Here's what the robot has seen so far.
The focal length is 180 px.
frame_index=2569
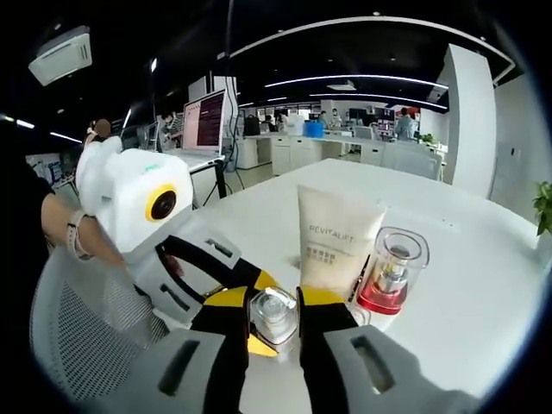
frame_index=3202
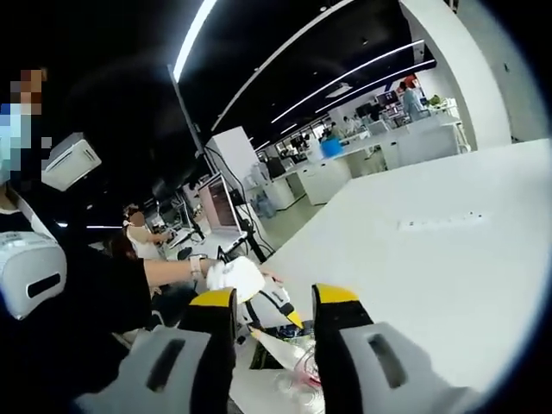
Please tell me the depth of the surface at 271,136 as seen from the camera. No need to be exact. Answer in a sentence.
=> In this image, the depth of the surface at 271,136 is roughly 5.4 m.
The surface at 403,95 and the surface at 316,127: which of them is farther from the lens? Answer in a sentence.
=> Looking at the surface at 403,95 and the surface at 316,127, the one further back is the surface at 316,127.
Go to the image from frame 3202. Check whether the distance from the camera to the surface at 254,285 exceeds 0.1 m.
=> yes
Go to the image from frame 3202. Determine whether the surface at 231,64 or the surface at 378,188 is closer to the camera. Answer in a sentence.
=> Comparing the surface at 231,64 and the surface at 378,188, the smaller distance from the camera belongs to the surface at 378,188.
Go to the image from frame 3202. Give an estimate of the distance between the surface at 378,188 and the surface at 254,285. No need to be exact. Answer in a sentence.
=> The straight-line distance between the surface at 378,188 and the surface at 254,285 is 0.7 m.
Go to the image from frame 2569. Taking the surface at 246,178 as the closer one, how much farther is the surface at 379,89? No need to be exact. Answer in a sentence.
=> The depth gap between the surface at 246,178 and the farther surface at 379,89 is 0.7 m.
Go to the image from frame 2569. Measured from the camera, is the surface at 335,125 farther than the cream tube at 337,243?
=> yes
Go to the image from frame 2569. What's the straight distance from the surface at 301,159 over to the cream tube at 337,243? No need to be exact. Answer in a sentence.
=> The cream tube at 337,243 lies at a distance from the surface at 301,159 of about 2.8 m.
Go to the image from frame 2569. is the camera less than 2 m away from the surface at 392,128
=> no
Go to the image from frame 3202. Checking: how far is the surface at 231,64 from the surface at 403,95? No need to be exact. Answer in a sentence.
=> The surface at 403,95 lies at a distance from the surface at 231,64 of about 3.3 m.
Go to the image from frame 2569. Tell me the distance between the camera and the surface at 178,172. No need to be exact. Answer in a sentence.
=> The range from the camera to the surface at 178,172 is 0.1 m.
